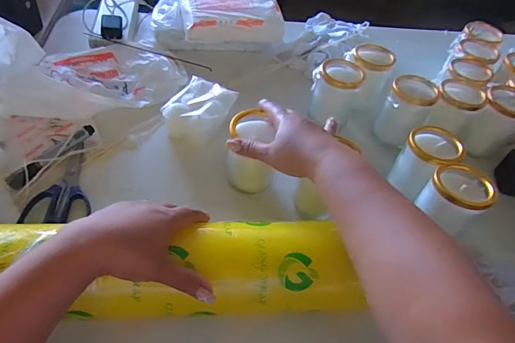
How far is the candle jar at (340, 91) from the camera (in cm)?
61.2
